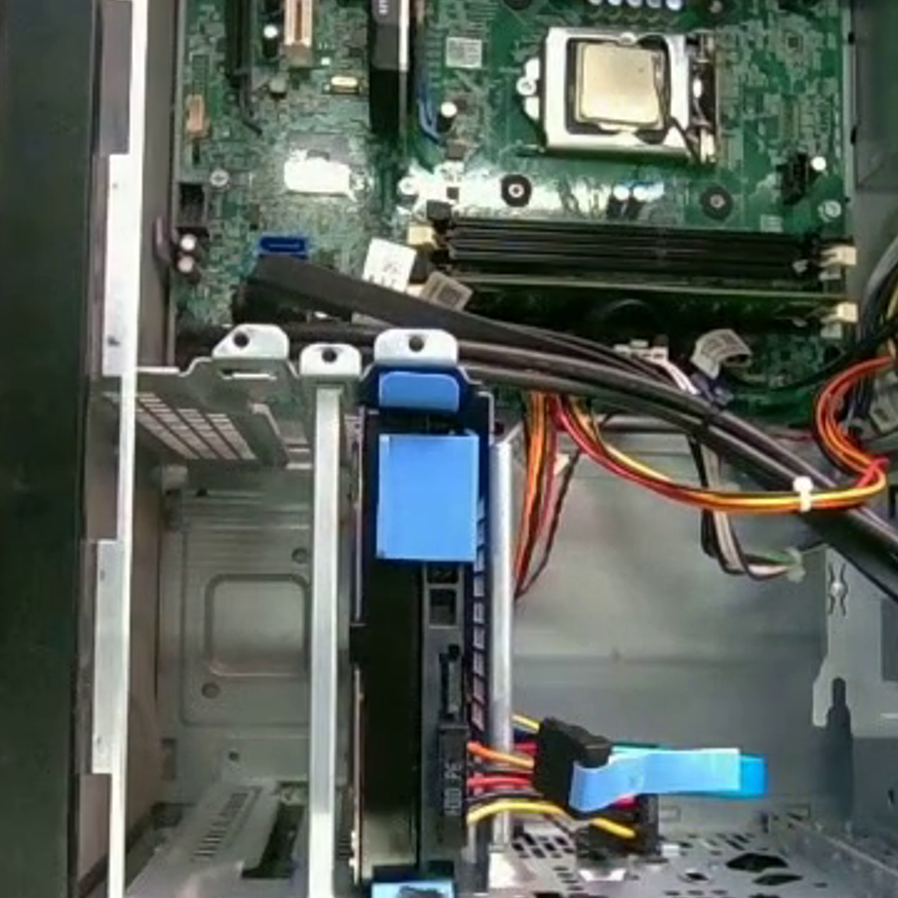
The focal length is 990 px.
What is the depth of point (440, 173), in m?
0.351
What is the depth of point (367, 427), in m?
0.208
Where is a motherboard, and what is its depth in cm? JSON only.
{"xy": [567, 133], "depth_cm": 35.2}
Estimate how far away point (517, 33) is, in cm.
35.7
